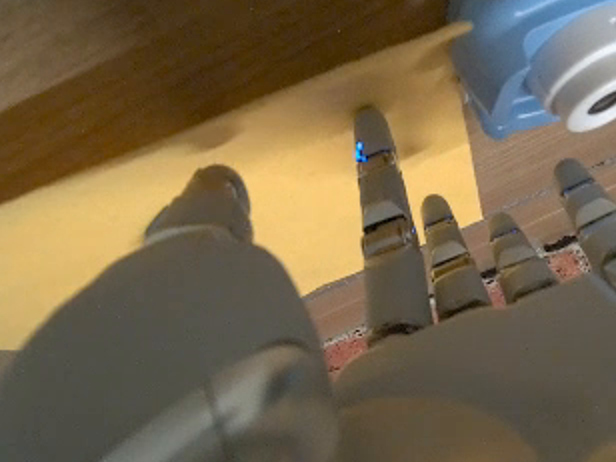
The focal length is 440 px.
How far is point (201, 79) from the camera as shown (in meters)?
0.14

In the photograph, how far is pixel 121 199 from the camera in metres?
0.19

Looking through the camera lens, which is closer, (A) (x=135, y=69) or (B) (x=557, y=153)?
(A) (x=135, y=69)

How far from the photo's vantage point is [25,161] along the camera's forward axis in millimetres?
161

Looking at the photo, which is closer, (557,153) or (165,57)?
(165,57)

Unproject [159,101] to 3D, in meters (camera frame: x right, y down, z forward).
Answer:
(-0.043, -0.037, 0.149)

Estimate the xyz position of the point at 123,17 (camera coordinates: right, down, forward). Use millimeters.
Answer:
(-43, -48, 120)

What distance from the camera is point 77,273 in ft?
0.79

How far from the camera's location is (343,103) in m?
0.16

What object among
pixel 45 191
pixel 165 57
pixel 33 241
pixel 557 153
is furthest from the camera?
pixel 557 153

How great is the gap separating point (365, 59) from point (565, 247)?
53.4 cm

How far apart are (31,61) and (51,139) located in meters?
0.03

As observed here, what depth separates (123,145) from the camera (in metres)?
0.16

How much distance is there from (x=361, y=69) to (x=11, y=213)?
0.428 feet

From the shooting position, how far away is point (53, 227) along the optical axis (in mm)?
200

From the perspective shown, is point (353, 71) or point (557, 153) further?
point (557, 153)

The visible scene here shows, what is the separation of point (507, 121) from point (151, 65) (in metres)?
0.11

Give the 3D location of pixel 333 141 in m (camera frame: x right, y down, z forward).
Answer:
(0.011, -0.033, 0.179)

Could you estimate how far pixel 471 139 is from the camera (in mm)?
215

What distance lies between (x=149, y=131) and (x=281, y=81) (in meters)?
0.04

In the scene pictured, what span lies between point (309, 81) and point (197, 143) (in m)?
0.04

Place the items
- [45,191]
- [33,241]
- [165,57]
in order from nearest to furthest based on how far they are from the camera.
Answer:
[165,57] → [45,191] → [33,241]

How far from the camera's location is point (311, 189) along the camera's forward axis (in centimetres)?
21.1
